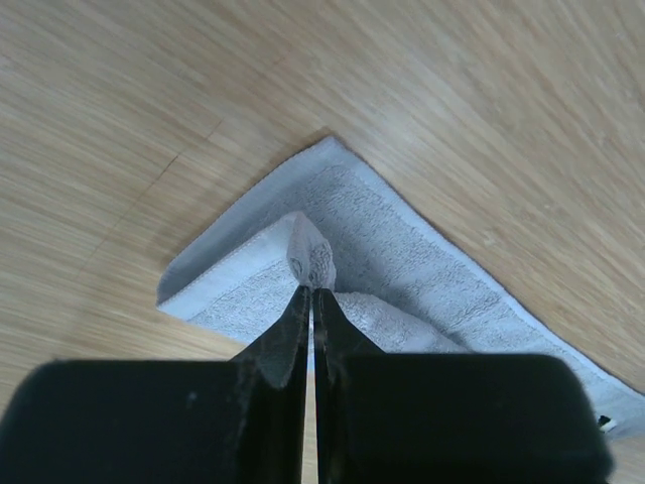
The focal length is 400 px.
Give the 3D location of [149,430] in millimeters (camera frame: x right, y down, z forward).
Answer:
(-13, 14, 30)

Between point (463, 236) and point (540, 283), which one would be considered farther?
point (540, 283)

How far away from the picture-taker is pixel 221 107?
0.151 m

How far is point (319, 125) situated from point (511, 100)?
3.05 inches

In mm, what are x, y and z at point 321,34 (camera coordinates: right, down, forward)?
(-1, -72, 136)

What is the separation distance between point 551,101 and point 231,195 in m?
0.140

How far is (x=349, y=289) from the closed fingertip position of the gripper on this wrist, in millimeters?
80

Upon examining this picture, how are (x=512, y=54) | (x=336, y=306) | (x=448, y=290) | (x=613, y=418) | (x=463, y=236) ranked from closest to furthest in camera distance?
(x=336, y=306) < (x=512, y=54) < (x=463, y=236) < (x=448, y=290) < (x=613, y=418)

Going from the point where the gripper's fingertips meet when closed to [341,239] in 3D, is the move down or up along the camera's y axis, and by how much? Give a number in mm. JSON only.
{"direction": "up", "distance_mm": 21}

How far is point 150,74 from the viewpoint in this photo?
0.140 metres

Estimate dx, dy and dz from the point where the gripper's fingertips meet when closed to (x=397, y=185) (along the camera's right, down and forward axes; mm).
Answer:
(37, -45, 33)

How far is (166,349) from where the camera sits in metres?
0.258

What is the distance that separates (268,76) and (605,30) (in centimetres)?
12.3

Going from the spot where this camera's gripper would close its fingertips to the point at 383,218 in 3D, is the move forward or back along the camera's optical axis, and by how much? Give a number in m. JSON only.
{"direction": "forward", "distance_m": 0.045}

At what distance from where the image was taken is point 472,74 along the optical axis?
14.9cm

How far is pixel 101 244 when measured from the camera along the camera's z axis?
19.3cm

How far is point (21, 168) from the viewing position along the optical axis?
0.529ft

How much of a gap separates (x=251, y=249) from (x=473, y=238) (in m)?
0.116

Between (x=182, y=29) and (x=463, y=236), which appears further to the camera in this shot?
(x=463, y=236)

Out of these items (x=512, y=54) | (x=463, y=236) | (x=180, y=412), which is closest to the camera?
(x=180, y=412)

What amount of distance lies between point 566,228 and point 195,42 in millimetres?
199

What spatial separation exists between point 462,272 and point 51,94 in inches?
8.24

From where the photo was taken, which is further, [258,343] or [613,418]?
[613,418]

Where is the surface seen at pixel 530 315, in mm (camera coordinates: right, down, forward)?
(138, 47, 261)

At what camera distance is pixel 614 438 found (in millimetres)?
441

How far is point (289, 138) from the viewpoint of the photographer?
162 millimetres

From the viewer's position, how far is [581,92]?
15.7cm
